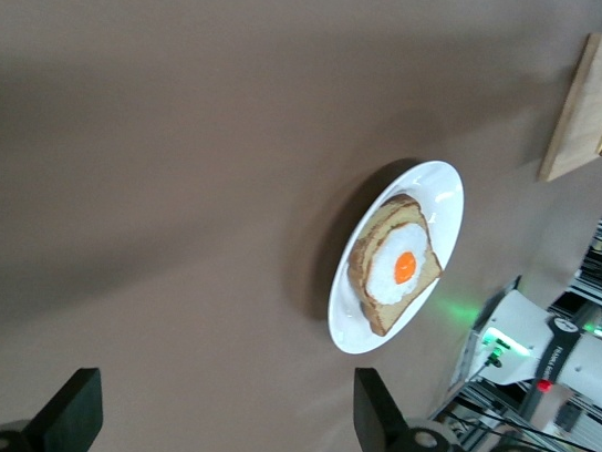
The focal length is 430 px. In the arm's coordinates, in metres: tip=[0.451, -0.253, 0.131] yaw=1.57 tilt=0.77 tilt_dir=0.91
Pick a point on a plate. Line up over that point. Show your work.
Plate: at (433, 182)
Where the gripper would land: (104, 235)
Error right in the picture ≈ 0.331 m
Error up in the picture ≈ -0.061 m (measured parallel to the ground, though from here the point appears above the landing spot)
Picture right, in the arm's axes = (cos(yaw), sin(yaw)) = (cos(1.57), sin(1.57)) = (0.001, 1.000)
Picture up, in the arm's axes = (-sin(yaw), cos(yaw)) = (-1.000, 0.001)
Move = error right · picture right + error up · picture up = 0.331 · (0.001, 1.000) + (-0.061) · (-1.000, 0.001) = (0.061, 0.331) m
New position = tip + move = (0.451, -0.253) + (0.061, 0.331) = (0.512, 0.078) m
Length of the move = √(0.061² + 0.331²) = 0.337 m
Lined up already (within 0.02 m)? 0.337 ≥ 0.02, so no
